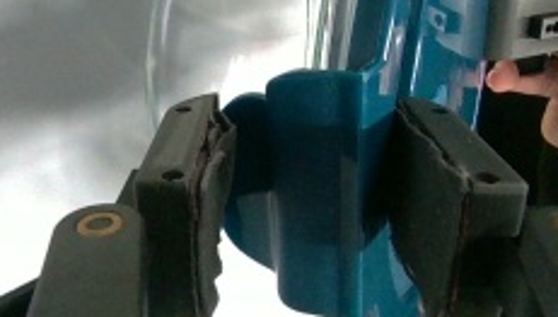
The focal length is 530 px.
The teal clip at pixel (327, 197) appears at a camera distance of 100mm.
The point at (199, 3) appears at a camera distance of 252mm.
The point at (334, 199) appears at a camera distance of 100mm.
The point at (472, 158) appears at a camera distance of 82mm.
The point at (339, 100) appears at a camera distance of 93mm.
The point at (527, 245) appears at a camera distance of 70mm.
